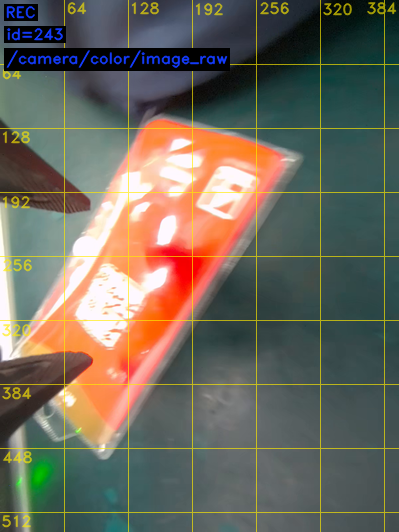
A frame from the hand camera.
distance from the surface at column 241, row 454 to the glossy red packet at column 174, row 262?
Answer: 8.7 centimetres
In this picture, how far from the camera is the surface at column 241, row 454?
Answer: 8.8 centimetres
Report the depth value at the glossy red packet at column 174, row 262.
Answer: 11.1 centimetres
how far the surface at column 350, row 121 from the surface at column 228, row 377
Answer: 12.3 centimetres
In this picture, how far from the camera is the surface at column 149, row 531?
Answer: 9.6 centimetres
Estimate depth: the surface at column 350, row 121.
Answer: 10.0 centimetres
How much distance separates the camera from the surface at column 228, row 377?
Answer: 9.7 centimetres
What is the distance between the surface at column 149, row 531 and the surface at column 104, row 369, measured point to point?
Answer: 7.4 centimetres
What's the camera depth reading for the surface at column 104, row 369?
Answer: 11.5 centimetres
